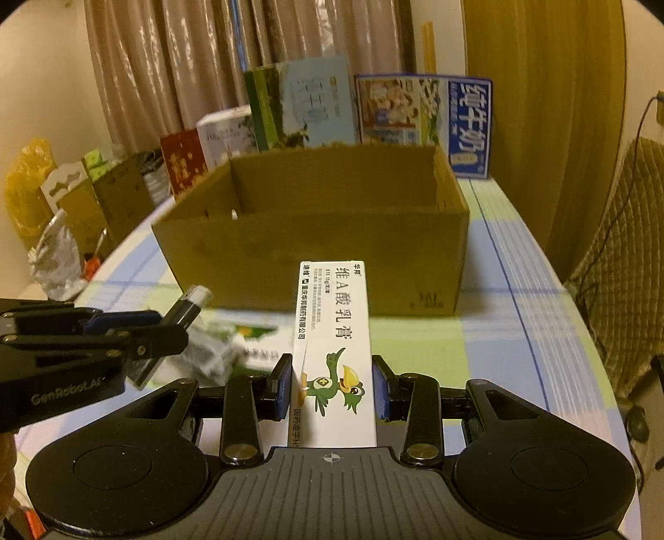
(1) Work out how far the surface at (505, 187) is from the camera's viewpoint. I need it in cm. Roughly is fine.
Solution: 68
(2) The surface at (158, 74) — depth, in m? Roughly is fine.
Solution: 1.18
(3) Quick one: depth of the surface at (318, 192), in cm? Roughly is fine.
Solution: 48
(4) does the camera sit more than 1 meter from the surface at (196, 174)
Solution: No
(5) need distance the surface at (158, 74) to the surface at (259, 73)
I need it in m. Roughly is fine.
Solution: 1.28
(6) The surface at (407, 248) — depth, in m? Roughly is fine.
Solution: 0.27
